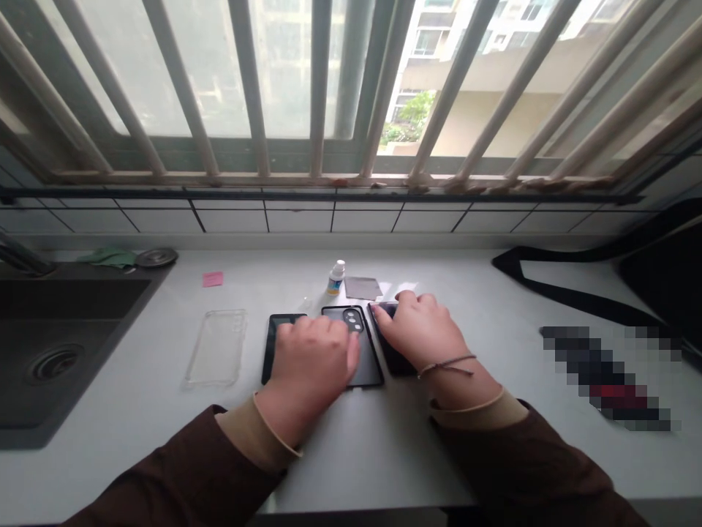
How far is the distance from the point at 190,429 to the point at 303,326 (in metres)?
0.172

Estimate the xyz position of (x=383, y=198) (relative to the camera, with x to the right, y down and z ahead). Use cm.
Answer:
(6.5, -18.3, 51.4)

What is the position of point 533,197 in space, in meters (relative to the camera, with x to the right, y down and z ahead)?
(0.384, -0.189, 0.581)

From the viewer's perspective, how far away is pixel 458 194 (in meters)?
0.531

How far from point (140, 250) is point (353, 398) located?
608 millimetres

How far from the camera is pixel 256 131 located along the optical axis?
376 mm

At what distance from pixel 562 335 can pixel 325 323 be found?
1.280 feet

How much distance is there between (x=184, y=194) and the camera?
41.9cm

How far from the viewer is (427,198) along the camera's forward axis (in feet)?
1.767

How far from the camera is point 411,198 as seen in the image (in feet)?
1.732

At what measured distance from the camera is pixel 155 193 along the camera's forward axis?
1.351 ft

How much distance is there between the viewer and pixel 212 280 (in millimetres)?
456

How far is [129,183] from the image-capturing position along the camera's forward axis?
0.390 meters

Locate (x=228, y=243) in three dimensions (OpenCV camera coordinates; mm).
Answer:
(-311, -67, 550)

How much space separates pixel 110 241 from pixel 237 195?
373 millimetres

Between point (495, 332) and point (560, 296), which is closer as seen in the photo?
point (495, 332)

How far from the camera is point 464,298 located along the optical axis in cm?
52.4

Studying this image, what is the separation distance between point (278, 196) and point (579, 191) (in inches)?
24.89

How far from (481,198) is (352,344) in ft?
1.607
